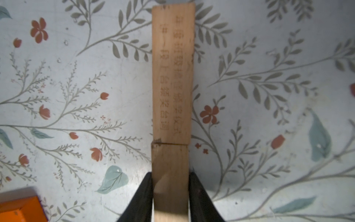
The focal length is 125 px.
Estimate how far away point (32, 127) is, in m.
0.11
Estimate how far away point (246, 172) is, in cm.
8.9
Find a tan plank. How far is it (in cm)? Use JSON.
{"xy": [170, 163], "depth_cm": 8.0}
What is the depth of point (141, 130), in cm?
9.6
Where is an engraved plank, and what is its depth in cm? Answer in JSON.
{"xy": [172, 77], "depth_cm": 7.3}
